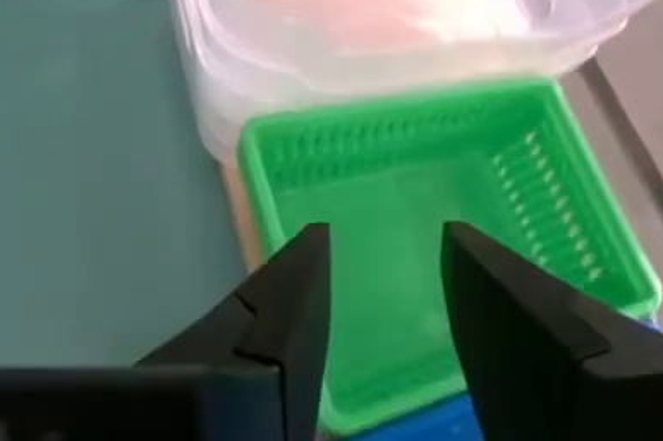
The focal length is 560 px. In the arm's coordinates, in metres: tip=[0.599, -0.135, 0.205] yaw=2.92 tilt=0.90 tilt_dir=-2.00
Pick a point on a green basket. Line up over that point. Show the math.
Green basket: pixel (437, 198)
Going straight down, the gripper lands at: (270, 387)
Error right in the image ≈ 0.076 m
Error up in the image ≈ 0.092 m
Image right, in the arm's axes = (cos(yaw), sin(yaw)) = (cos(2.92), sin(2.92)) = (-0.976, 0.220)
Image up, in the arm's axes = (-sin(yaw), cos(yaw)) = (-0.220, -0.976)
Move = error right · image right + error up · image up = 0.076 · (-0.976, 0.220) + 0.092 · (-0.220, -0.976) = (-0.094, -0.073) m
Goal = tip + move = (0.599, -0.135) + (-0.094, -0.073) = (0.505, -0.208) m
Length of the move = √((-0.094)² + (-0.073)²) = 0.119 m
Lined up already (within 0.02 m)? 0.119 ≥ 0.02, so no
